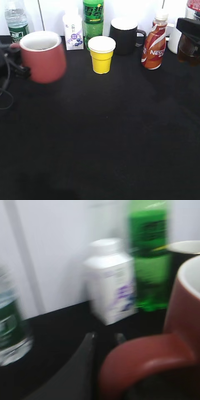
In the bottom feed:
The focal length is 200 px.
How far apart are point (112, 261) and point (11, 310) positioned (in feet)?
0.474

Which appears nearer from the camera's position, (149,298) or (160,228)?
(160,228)

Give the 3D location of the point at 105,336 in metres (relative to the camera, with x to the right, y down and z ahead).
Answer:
(0.008, 0.051, 0.290)

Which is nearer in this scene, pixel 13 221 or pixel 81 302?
pixel 13 221

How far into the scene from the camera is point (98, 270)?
0.282 m

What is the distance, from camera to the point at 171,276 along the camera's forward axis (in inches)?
14.05

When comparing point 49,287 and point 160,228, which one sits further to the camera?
point 49,287

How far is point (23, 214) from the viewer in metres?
0.294

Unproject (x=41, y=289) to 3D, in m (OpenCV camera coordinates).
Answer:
(-0.098, -0.018, 0.347)

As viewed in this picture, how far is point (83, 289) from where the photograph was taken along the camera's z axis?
0.379m

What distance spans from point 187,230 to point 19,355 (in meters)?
0.404

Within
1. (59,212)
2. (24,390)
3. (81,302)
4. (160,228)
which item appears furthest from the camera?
(81,302)

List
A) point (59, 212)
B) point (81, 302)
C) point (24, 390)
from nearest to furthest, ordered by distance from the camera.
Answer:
1. point (24, 390)
2. point (59, 212)
3. point (81, 302)

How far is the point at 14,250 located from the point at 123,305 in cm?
18.4

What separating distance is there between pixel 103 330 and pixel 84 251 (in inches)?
5.59

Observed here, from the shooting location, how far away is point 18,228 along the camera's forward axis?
298 mm

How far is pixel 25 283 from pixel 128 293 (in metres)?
0.166

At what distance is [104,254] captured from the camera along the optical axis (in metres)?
0.285

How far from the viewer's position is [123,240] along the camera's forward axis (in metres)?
0.376

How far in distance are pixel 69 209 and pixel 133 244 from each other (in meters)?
0.118

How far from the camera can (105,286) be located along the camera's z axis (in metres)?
0.290

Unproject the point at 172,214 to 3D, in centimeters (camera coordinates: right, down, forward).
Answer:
(14.6, -17.2, 40.8)

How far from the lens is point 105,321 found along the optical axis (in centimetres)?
31.9
